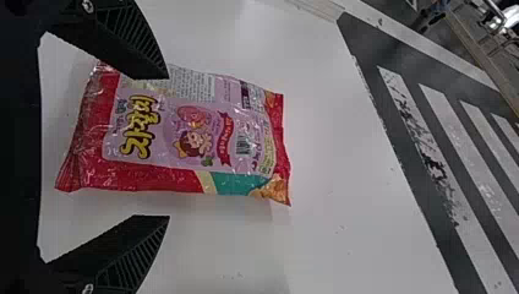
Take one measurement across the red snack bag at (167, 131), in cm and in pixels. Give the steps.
Real span ≈ 21.8 cm
Opposite edges: (77, 126), (282, 138)
Span in pixels = √((282 - 77)² + (138 - 126)²) = 205 px
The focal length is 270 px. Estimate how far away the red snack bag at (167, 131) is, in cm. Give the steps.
Depth = focal length · real span / span in pixels = 270 · 21.8 / 205 = 28.7 cm
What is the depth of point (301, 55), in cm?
56.5
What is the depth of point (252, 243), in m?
0.299
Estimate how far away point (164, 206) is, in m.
0.273
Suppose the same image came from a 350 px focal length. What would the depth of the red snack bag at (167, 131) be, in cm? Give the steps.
Depth = focal length · real span / span in pixels = 350 · 21.8 / 205 = 37.2 cm
